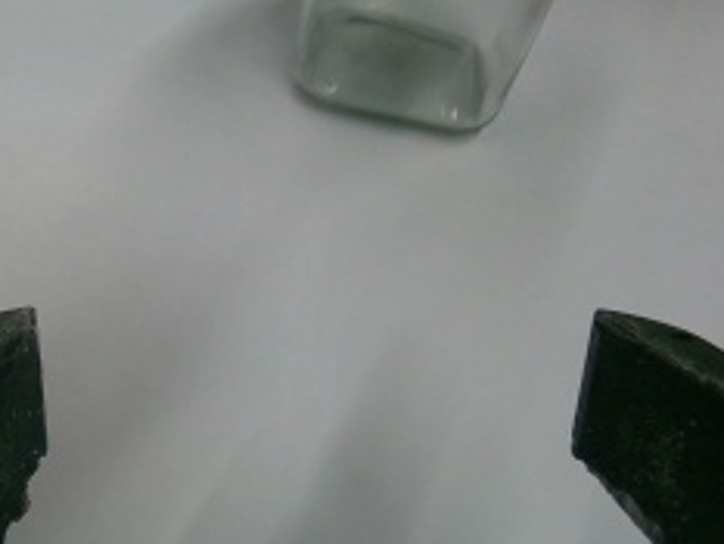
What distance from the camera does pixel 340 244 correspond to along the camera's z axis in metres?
0.20

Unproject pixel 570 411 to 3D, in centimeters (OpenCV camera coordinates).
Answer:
(5.2, 3.6, 18.0)

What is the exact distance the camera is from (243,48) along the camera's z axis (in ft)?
0.82

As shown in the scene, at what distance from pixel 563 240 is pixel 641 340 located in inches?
5.30

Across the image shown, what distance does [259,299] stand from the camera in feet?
0.58

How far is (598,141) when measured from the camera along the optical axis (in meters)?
0.26

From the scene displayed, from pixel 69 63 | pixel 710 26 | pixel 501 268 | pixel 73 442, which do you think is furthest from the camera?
pixel 710 26

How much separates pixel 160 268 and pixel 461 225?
0.303 feet

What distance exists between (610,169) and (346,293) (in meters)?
0.11

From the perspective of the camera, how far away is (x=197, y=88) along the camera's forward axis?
230 mm

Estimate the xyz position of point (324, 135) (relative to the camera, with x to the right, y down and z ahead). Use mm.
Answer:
(-13, -45, 226)

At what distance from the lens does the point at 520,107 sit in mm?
260

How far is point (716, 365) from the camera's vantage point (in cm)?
8.3

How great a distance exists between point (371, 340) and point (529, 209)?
0.256 ft

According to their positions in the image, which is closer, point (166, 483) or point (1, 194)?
point (166, 483)

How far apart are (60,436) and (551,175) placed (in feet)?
0.57

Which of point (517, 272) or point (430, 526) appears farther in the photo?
point (517, 272)

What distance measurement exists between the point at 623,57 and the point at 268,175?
17.0 cm

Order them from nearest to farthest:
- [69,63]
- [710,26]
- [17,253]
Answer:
[17,253], [69,63], [710,26]

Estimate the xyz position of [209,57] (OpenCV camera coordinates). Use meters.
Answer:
(-0.056, -0.078, 0.243)

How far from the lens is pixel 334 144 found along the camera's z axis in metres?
0.22

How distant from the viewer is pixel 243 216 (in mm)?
196

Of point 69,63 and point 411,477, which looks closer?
point 411,477
